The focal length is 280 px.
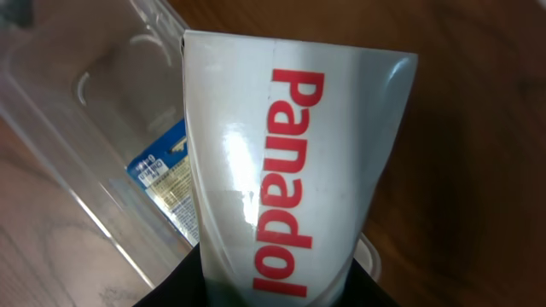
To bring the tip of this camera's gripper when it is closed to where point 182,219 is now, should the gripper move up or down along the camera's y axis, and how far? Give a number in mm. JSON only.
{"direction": "down", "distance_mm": 27}

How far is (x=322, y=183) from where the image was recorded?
0.059 metres

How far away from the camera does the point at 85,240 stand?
0.273m

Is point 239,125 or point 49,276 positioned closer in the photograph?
point 239,125

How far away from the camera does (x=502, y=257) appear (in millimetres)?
308

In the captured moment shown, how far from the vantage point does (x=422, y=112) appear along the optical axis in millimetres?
310

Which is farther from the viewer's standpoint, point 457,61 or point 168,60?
point 457,61

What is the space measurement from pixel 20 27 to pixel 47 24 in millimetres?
25

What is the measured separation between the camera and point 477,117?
31.5cm

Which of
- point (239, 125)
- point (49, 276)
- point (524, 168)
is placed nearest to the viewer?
point (239, 125)

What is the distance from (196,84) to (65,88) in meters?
0.298

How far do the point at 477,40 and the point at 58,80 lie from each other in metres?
0.464

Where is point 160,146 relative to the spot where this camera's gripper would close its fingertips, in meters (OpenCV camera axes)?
(-0.100, -0.040, 0.159)

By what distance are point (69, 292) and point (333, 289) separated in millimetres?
313

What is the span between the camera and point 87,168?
0.277 m

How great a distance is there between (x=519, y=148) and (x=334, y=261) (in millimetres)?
374

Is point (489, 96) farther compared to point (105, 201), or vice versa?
point (489, 96)

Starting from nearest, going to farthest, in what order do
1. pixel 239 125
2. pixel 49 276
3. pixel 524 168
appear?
pixel 239 125 → pixel 49 276 → pixel 524 168

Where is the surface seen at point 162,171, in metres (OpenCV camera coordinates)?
(-0.099, 0.018, 0.252)

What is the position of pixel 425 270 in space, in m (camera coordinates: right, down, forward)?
(0.169, 0.129, 0.299)

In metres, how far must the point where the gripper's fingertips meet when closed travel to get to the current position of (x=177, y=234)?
0.213

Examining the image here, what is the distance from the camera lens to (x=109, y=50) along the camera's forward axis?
11.23 inches

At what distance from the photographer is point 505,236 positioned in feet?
1.015

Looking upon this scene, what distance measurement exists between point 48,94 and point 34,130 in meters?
0.039

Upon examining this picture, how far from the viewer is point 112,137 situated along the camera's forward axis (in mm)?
280

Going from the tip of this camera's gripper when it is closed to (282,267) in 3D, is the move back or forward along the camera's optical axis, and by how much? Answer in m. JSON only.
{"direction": "back", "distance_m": 0.032}

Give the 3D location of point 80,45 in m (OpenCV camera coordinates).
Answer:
(-0.196, -0.110, 0.283)
